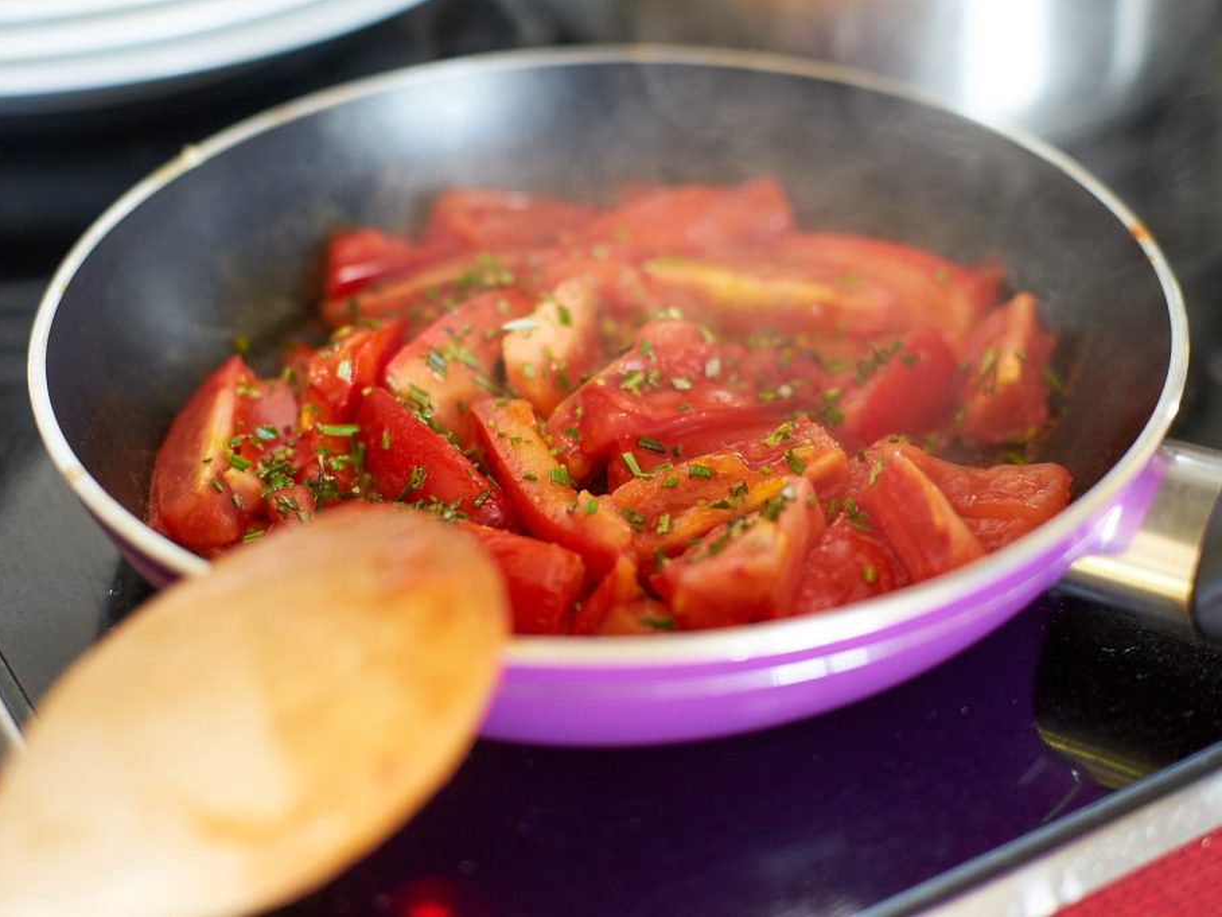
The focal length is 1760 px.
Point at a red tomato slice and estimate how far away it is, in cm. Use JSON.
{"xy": [770, 296], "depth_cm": 43.0}
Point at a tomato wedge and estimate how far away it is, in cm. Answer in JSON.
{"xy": [898, 279], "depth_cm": 43.4}
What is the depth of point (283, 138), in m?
0.45
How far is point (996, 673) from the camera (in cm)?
35.7
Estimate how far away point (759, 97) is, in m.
0.47
